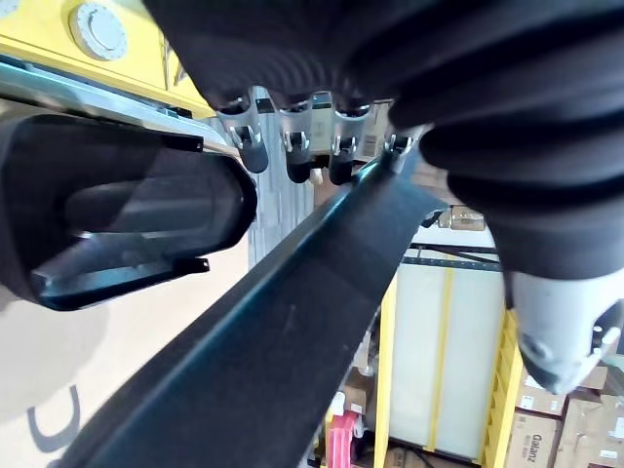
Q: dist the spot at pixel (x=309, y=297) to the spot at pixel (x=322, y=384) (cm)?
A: about 2.2 centimetres
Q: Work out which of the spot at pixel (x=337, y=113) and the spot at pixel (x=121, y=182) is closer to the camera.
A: the spot at pixel (x=337, y=113)
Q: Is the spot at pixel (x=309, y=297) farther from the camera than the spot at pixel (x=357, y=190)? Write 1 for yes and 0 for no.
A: 0
